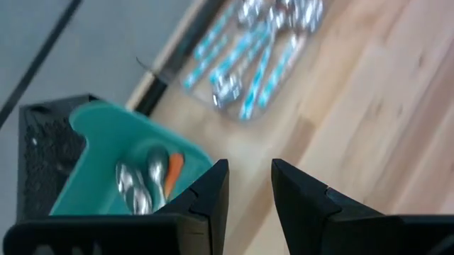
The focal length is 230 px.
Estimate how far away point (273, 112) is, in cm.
33.1
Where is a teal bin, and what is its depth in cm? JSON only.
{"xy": [118, 131], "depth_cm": 29.5}
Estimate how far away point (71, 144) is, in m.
0.673
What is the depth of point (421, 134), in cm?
29.9
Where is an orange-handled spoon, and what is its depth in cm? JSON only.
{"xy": [177, 156], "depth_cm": 33.3}
